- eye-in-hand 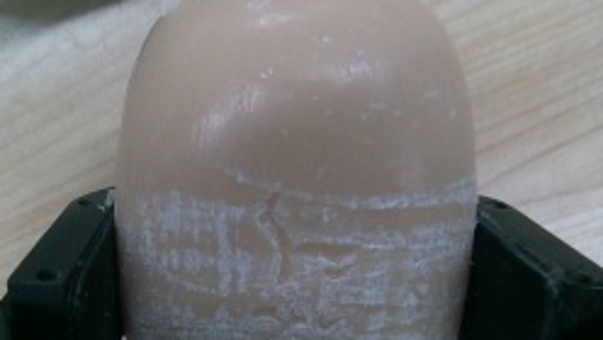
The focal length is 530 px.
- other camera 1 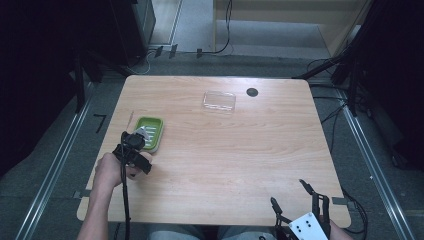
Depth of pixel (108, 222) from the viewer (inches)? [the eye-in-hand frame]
around 3.3 in
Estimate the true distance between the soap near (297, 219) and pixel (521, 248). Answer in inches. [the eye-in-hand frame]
around 1.3 in
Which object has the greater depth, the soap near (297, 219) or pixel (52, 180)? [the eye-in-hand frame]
pixel (52, 180)
